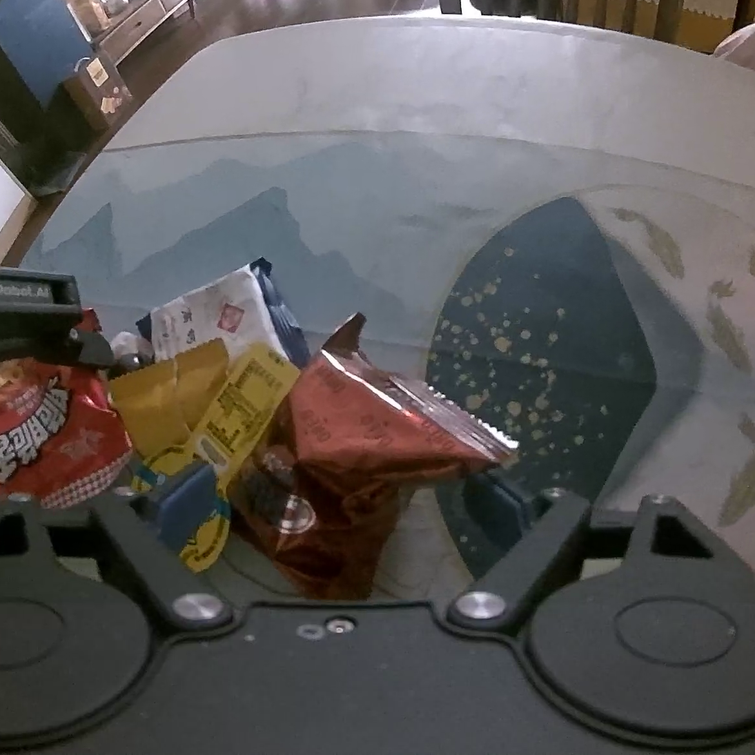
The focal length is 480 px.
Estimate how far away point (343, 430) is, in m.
0.135
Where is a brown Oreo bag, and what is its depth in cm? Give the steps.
Pixel: (357, 434)
Edge pixels: (277, 566), (428, 386)
Span in the image = √((428 − 277)² + (566 − 386)²) = 235 px
Actual span ≈ 7.1 cm
Depth = focal length × actual span ÷ span in the image = 480 × 7.1 ÷ 235 = 14.5 cm
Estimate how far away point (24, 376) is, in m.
0.209
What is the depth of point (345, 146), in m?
0.275
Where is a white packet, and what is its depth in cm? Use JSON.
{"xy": [228, 309], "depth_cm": 21.1}
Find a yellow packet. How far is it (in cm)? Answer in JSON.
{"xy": [160, 399], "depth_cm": 18.1}
